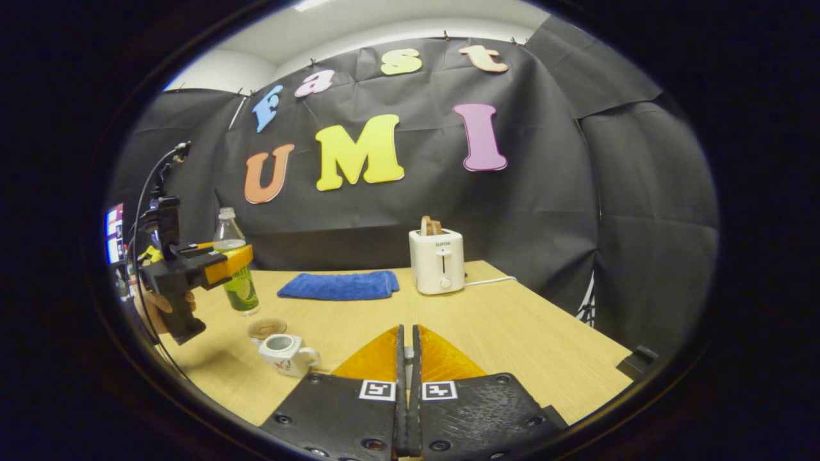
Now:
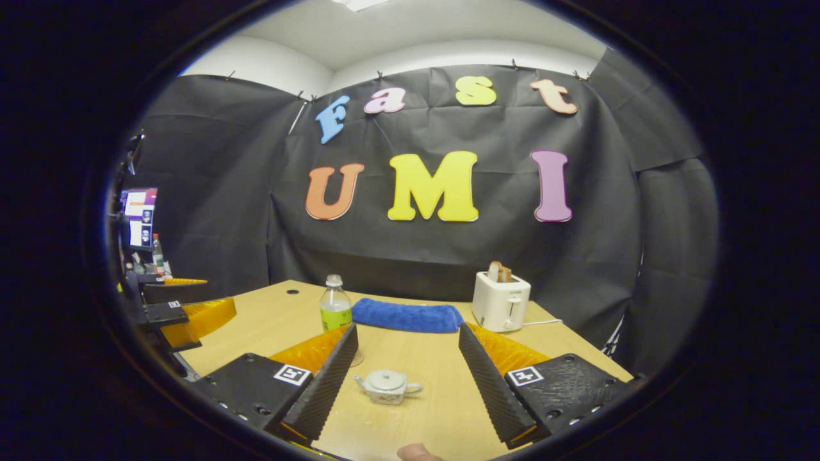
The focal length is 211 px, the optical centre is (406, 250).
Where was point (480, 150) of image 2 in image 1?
[402, 111]
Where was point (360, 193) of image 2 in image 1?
[291, 171]
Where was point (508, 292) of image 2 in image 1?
[435, 245]
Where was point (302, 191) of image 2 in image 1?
[240, 180]
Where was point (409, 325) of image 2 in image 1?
[339, 293]
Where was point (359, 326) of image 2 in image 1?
[289, 300]
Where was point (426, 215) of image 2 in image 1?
[353, 180]
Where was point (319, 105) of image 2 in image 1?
[256, 98]
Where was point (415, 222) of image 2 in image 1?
[343, 189]
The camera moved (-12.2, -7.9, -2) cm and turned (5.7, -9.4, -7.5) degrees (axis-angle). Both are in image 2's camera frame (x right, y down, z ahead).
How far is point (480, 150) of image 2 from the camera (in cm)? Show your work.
Same point in image 1: (402, 111)
Lens distortion: too large to triangulate
Depth ≈ 72.8 cm
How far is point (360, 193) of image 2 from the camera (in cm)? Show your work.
Same point in image 1: (291, 171)
Lens distortion: too large to triangulate
Depth ≈ 91.2 cm
